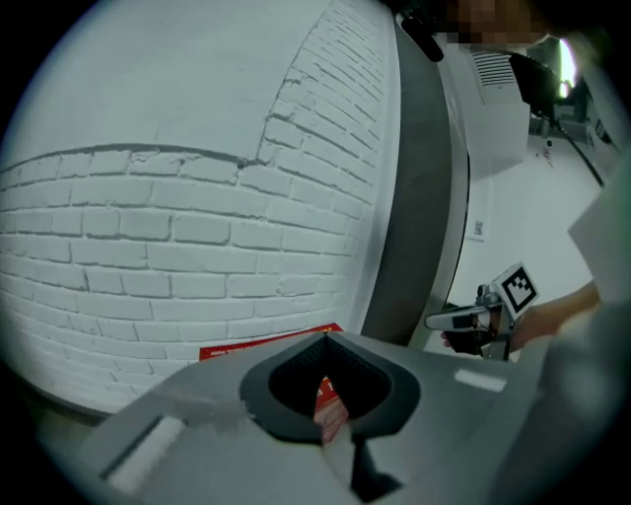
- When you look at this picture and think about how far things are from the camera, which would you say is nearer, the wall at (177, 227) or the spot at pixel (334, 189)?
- The wall at (177, 227)
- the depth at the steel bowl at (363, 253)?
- No steel bowl visible
